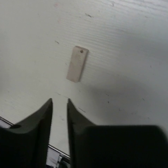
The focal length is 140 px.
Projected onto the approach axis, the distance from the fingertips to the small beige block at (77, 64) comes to 3 in.
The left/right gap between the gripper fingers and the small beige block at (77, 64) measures 1 in right.
